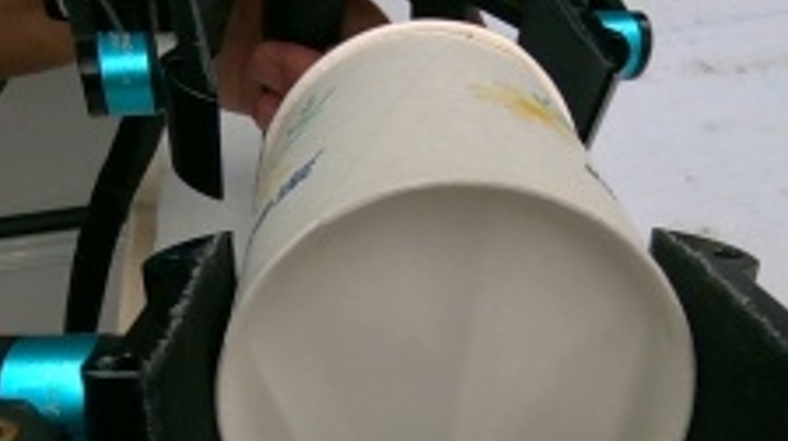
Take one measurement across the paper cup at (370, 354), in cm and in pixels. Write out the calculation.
True size ≈ 4.8 cm
Endpoints: (226, 438), (617, 211)
Apparent size = √((617 - 226)² + (438 - 211)²) = 452 px
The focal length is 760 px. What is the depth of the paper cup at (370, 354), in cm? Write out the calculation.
Depth = focal length · true size / apparent size = 760 · 4.8 / 452 = 8.1 cm
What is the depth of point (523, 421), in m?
0.08
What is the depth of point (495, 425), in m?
0.08
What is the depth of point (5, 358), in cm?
7.8
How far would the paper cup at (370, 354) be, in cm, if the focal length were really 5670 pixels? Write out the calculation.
Depth = focal length · true size / apparent size = 5670 · 4.8 / 452 = 60.2 cm
